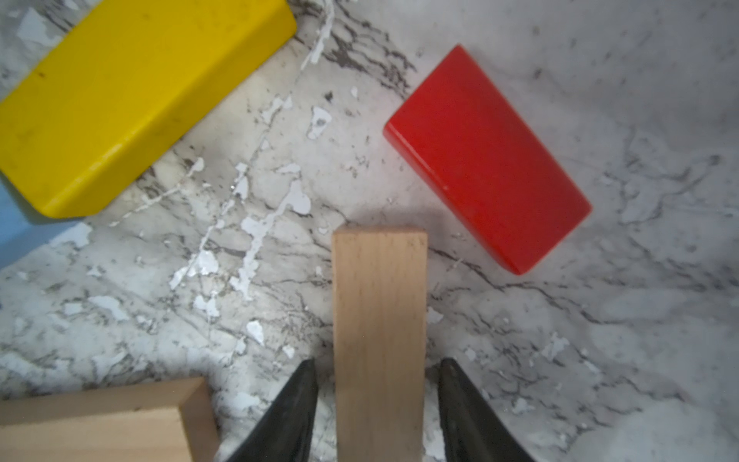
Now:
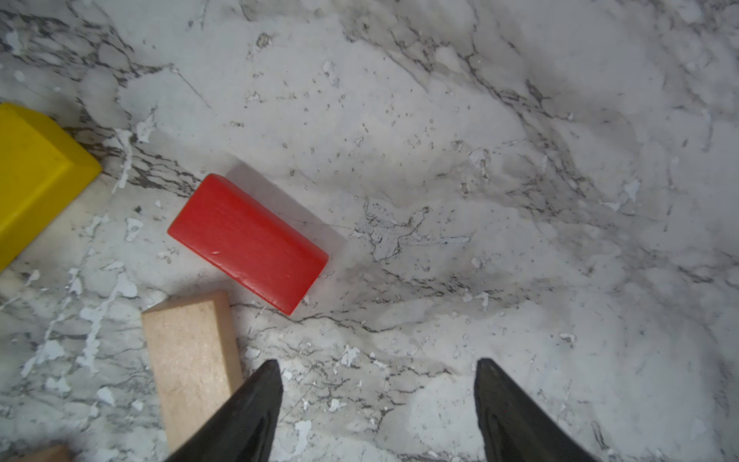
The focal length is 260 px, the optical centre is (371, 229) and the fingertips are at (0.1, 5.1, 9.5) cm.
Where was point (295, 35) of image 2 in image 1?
out of view
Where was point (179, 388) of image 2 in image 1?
[362, 344]
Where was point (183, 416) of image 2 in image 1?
[360, 379]
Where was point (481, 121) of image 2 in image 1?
out of view
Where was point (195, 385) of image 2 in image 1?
[382, 344]
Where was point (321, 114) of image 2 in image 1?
out of view
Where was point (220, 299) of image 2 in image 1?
[423, 236]
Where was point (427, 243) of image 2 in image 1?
[701, 211]
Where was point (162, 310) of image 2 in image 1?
[360, 234]
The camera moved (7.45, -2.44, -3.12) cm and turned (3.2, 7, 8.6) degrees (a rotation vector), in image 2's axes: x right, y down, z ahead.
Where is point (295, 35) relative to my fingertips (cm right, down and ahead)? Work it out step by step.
In image 1: out of view, so can't triangulate
Estimated depth ~ 12.1 cm
Right of the camera ~ -3.6 cm
Down from the camera ~ -8.4 cm
From the fingertips = (right, down, depth) - fingertips = (-3.6, -8.4, 12.1) - (0.1, 5.1, 9.5) = (-3.7, -13.5, 2.6) cm
Would closing now pinch that exact spot? no
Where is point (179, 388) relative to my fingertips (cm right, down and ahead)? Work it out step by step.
In image 1: (362, 344)
Lens distortion: small
Without the rotation = (362, 344) rotated by (-3.2, -7, -8.6) degrees = (348, 365)
Disparity in x = 348 - 179 = 169 px
Pixels from centre = 348 - 371 = -23 px
Depth = (focal length * move right - pixels from centre * move ahead) / disparity = (260 * 7.45 - (-23) * (-3.12)) / 169 = (1937 - 71.76) / 169 = 1865.24 / 169 = 11.0 cm
Right of the camera ~ -8.1 cm
Down from the camera ~ 6.3 cm
From the fingertips = (right, down, depth) - fingertips = (-8.1, 6.3, 11.0) - (0.1, 5.1, 9.5) = (-8.2, 1.2, 1.5) cm
Would closing now pinch that exact spot? no
